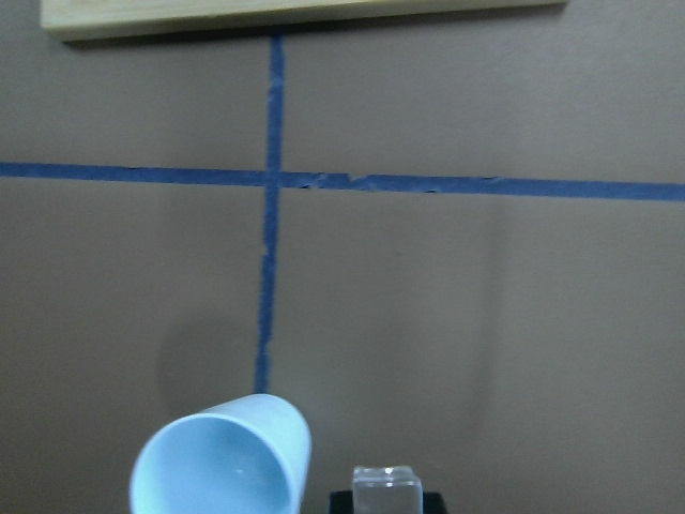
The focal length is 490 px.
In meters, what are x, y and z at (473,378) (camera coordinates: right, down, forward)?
(0.075, 0.071, 0.287)

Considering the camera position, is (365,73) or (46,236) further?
(46,236)

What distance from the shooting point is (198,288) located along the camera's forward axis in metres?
0.313

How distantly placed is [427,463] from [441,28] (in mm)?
257

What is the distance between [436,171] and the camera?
0.964ft

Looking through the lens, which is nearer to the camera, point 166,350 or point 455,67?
point 455,67

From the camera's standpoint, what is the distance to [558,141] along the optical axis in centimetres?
28.4

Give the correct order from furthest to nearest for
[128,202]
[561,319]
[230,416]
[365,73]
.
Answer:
[128,202]
[365,73]
[561,319]
[230,416]

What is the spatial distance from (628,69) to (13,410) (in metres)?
0.439

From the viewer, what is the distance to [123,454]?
0.317m

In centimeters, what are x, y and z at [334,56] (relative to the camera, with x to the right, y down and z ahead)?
(-0.6, -12.3, 30.5)

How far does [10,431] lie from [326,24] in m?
0.337

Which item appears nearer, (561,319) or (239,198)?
(561,319)

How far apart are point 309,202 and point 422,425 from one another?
149 mm

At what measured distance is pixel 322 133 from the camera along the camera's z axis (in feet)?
1.000

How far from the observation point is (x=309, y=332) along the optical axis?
0.302 metres

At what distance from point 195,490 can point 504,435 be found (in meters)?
0.175

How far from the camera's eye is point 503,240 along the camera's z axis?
28.7 centimetres

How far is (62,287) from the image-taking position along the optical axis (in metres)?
0.327

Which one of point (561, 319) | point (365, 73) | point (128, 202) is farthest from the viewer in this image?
point (128, 202)

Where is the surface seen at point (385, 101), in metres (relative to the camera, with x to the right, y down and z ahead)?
(0.025, -0.093, 0.300)

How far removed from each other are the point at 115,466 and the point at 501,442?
241 millimetres

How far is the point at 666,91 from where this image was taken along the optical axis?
0.908 feet
